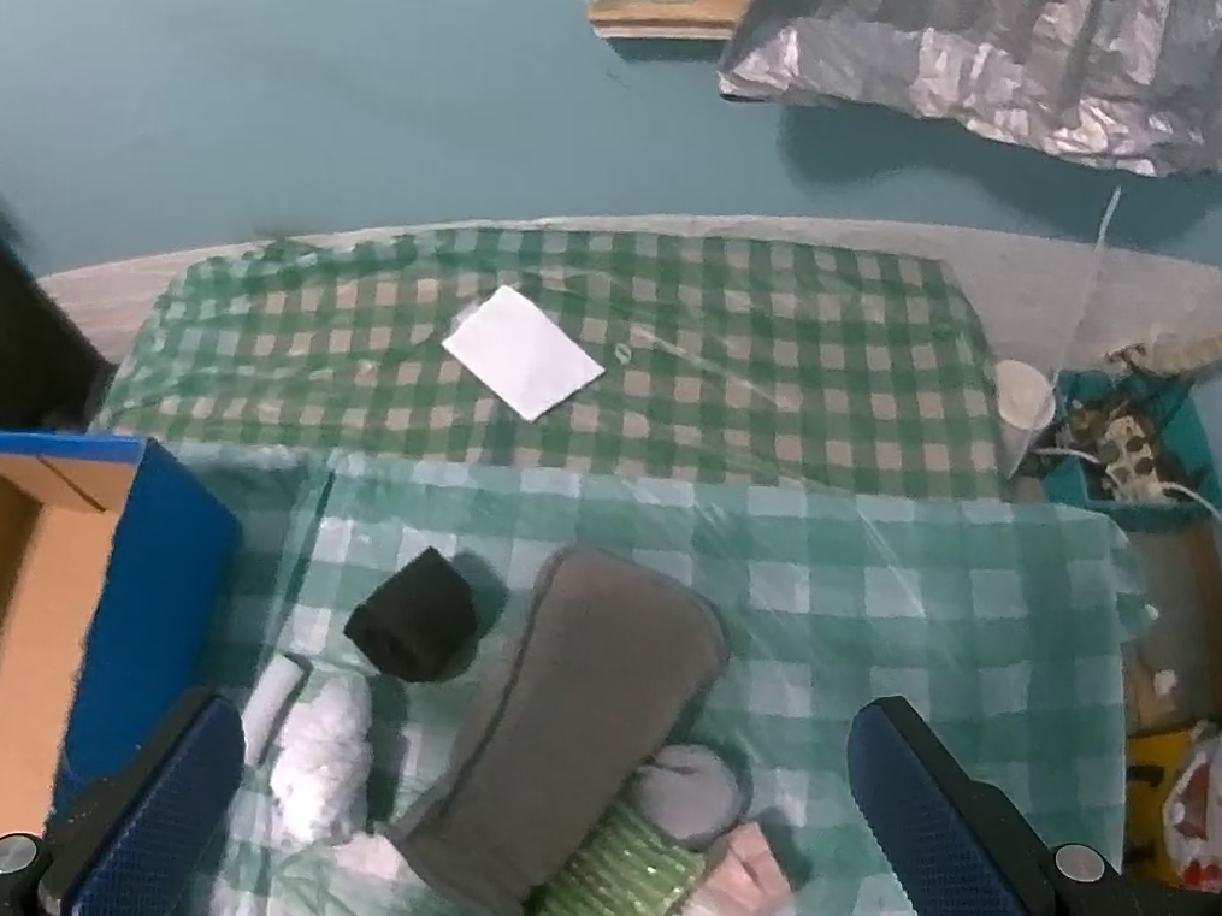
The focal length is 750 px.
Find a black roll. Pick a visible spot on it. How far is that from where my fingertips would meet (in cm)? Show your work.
Where the fingertips would meet: at (547, 699), depth ≈ 12.9 cm
Black roll: at (417, 631), depth ≈ 37.9 cm
Forward = object depth - fingertip depth = 37.9 - 12.9 = 25.0 cm
Right of the fingertips ≈ -6.6 cm
Down from the fingertips ≈ 3.5 cm
Distance = √(forward² + right² + down²) = √(25.0² + (-6.6)² + 3.5²) = 26.1 cm
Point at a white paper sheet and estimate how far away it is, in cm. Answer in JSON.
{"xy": [525, 350], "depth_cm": 89.6}
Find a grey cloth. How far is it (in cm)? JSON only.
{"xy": [573, 739], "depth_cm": 34.5}
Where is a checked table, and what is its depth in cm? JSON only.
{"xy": [922, 631], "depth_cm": 38.0}
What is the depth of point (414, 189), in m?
0.907
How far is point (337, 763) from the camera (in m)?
0.350
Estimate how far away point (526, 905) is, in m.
0.316
